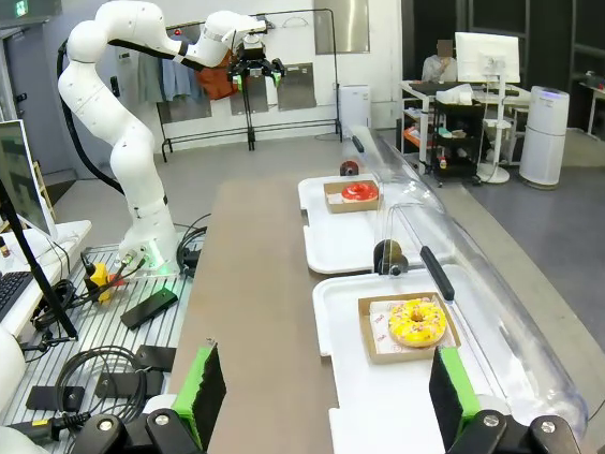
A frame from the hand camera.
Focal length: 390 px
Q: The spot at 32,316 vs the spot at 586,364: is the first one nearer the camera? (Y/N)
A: Y
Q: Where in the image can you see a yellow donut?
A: 417,320
